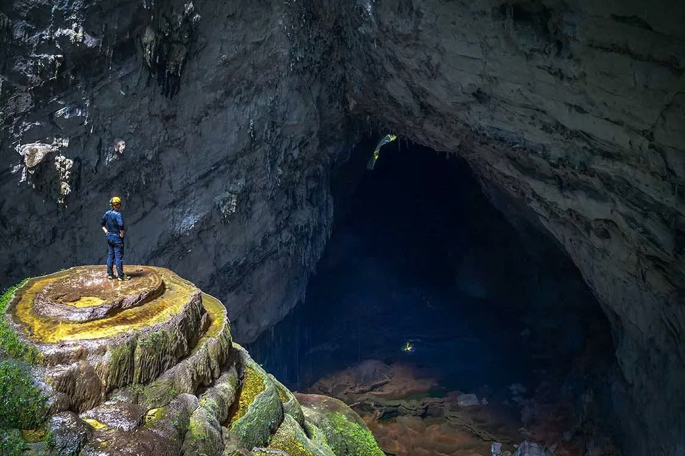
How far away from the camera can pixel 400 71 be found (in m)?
12.9

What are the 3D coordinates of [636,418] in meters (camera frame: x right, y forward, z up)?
(6.54, 11.48, -4.23)

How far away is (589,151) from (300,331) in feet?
39.3

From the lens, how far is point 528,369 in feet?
54.1

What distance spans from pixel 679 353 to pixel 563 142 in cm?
458

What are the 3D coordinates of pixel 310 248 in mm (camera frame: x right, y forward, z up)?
(-1057, 17132, -670)

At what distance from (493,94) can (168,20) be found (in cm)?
691

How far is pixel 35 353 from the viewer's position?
5.93 meters

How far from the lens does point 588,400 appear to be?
13.5 metres

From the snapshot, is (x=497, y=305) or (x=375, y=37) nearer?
(x=375, y=37)

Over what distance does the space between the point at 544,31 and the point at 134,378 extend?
8899mm

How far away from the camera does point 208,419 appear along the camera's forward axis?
6.47 meters

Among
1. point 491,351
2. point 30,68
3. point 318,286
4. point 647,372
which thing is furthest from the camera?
point 318,286

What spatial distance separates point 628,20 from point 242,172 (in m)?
8.96

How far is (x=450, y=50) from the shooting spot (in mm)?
11058

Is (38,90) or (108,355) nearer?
(108,355)

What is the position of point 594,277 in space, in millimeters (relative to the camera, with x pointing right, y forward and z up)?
(5890, 12085, -1154)

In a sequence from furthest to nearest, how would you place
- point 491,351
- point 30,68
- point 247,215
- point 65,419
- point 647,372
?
point 491,351 → point 247,215 → point 647,372 → point 30,68 → point 65,419

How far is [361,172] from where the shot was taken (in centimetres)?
2155

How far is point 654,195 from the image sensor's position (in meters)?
9.07

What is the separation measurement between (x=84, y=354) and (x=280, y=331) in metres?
11.1

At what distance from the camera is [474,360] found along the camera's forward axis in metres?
17.5

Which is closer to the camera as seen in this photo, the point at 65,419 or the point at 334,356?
the point at 65,419
